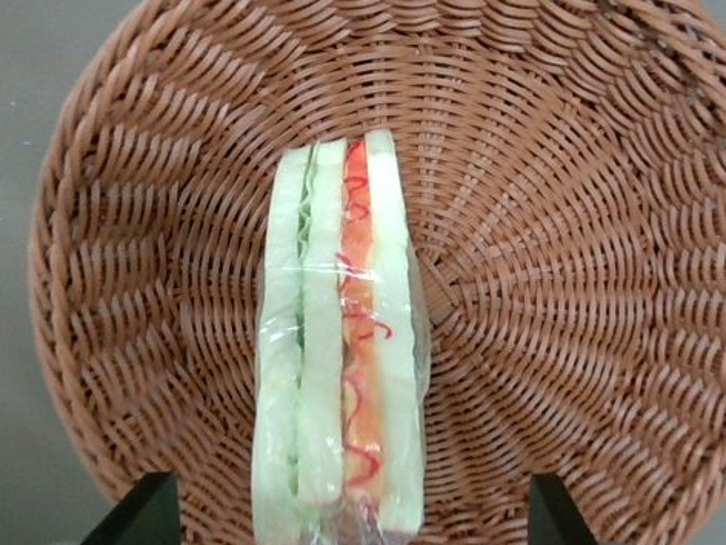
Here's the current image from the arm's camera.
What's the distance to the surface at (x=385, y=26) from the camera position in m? 0.25m.
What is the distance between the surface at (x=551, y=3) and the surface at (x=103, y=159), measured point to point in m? 0.18m.
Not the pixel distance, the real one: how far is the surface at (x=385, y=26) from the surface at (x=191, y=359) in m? 0.17m.
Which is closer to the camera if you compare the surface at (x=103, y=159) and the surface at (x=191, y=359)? The surface at (x=103, y=159).
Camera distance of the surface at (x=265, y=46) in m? 0.24m.
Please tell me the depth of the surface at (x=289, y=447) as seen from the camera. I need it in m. 0.17m.
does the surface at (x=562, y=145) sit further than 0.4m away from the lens No.
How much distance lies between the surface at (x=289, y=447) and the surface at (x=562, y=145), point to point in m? 0.17m.
